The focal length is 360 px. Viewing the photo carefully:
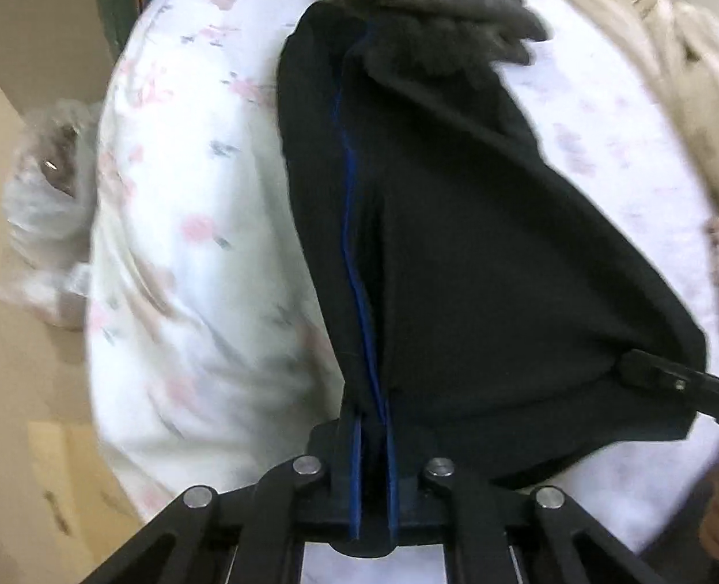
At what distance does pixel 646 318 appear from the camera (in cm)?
16.5

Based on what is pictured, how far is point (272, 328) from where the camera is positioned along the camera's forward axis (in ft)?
0.623

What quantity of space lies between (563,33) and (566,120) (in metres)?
0.293

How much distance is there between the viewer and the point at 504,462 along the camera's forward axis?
0.167m

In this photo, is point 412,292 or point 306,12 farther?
point 306,12

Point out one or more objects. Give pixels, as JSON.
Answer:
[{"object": "cream quilt", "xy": [714, 75]}, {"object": "plastic bag", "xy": [46, 191]}, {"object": "bed", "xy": [185, 283]}, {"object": "folded camouflage garment", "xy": [426, 0]}]

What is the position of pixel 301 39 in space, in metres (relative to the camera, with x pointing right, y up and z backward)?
(-0.053, 0.226, -0.256)

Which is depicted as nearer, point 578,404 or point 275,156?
point 578,404

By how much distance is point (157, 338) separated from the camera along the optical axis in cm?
17.8

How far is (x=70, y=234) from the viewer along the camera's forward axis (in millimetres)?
494

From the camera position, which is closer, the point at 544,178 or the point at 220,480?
the point at 220,480

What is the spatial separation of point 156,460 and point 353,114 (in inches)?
10.43

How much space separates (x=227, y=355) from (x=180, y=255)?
6.7 cm

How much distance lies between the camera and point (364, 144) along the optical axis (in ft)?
0.752

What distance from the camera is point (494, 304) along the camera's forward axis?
0.637ft

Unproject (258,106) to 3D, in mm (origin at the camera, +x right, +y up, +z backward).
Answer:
(-79, 145, -243)

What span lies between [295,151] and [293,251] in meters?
0.064

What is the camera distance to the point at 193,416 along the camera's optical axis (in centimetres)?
17.6
